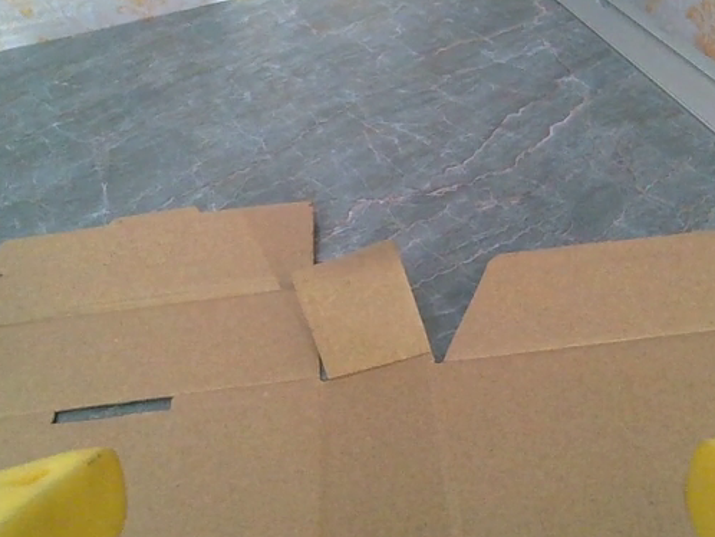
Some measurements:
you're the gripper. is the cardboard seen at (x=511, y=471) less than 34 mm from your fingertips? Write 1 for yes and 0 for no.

0

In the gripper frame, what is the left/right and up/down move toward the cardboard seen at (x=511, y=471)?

right: 31 mm; down: 52 mm

